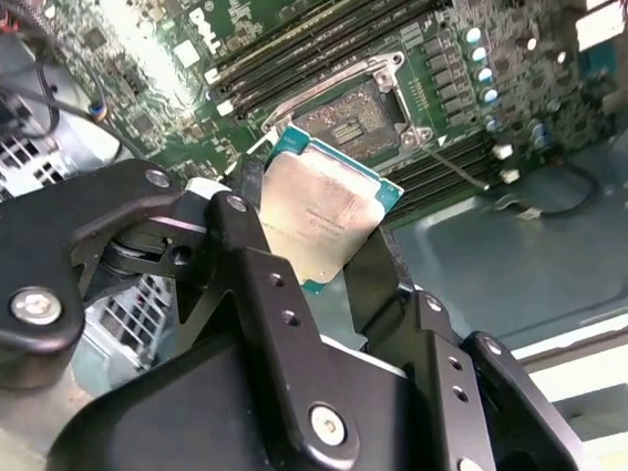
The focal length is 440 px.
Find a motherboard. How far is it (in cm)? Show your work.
Location: (400, 72)
Endpoints: (107, 99), (624, 99)
Span in pixels = 624 − 107 = 517 px
Real span ≈ 32.6 cm
Depth = focal length × real span ÷ span in pixels = 440 × 32.6 ÷ 517 = 27.7 cm
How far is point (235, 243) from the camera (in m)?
0.10
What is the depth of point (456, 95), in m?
0.29
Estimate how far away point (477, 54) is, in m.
0.27
